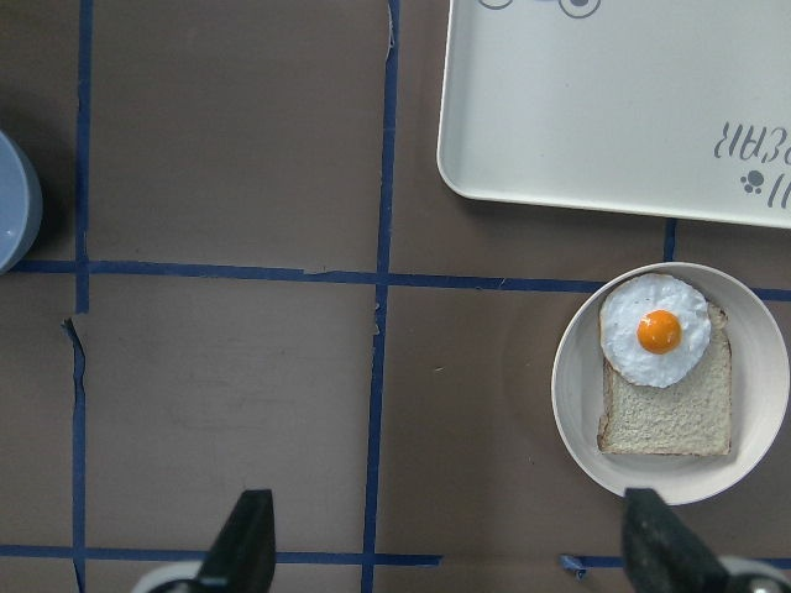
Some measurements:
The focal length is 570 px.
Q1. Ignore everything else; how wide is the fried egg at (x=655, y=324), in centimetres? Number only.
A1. 8.8

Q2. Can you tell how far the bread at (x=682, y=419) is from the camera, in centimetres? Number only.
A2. 47.0

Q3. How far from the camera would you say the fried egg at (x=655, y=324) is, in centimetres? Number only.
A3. 44.8

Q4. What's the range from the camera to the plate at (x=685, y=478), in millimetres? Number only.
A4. 479

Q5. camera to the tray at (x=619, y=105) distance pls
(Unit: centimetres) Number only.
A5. 47.0

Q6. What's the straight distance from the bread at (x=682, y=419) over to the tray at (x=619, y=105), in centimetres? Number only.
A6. 26.3

